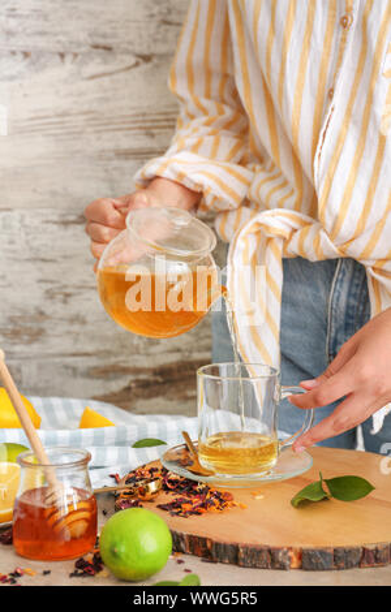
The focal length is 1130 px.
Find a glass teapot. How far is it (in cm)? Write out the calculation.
Pixel: (159, 272)
Edge pixels: (138, 333), (180, 210)
Apparent span = sqrt((180 - 138)**2 + (333 - 210)**2) = 130 px
Actual span ~ 12.7 cm
Distance from the camera = focal length * actual span / apparent span = 1130 * 12.7 / 130 = 110.4 cm
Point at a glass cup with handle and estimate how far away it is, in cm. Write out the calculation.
Pixel: (241, 418)
Edge pixels: (240, 363), (243, 477)
Apparent span = sqrt((243 - 240)**2 + (477 - 363)**2) = 114 px
Actual span ~ 10.7 cm
Distance from the camera = focal length * actual span / apparent span = 1130 * 10.7 / 114 = 106.1 cm
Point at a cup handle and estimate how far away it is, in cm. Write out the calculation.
Pixel: (306, 416)
Edge pixels: (291, 445), (295, 387)
Apparent span = sqrt((295 - 291)**2 + (445 - 387)**2) = 58 px
Actual span ~ 5.8 cm
Distance from the camera = focal length * actual span / apparent span = 1130 * 5.8 / 58 = 113.0 cm
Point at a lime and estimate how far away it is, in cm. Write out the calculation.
Pixel: (134, 544)
Edge pixels: (114, 573), (157, 514)
Apparent span = sqrt((157 - 114)**2 + (573 - 514)**2) = 73 px
Actual span ~ 5.8 cm
Distance from the camera = focal length * actual span / apparent span = 1130 * 5.8 / 73 = 89.8 cm
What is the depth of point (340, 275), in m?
1.23
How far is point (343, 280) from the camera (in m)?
1.23
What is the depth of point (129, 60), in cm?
167.3
